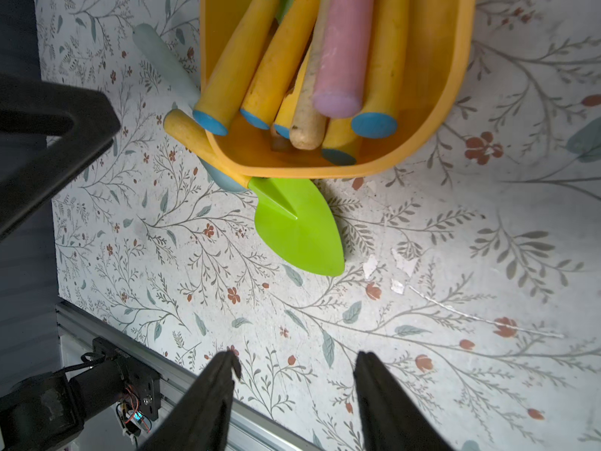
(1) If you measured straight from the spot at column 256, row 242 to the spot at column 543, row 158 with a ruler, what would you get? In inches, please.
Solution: ~8.8 inches.
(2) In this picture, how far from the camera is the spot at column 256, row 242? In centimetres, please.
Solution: ~26.0 centimetres.
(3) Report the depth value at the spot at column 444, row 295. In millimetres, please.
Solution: ~177 millimetres.
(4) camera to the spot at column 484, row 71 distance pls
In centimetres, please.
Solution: ~15.4 centimetres.
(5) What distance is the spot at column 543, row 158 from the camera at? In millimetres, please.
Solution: ~145 millimetres.
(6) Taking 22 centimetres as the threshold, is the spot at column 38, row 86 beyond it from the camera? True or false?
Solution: False.
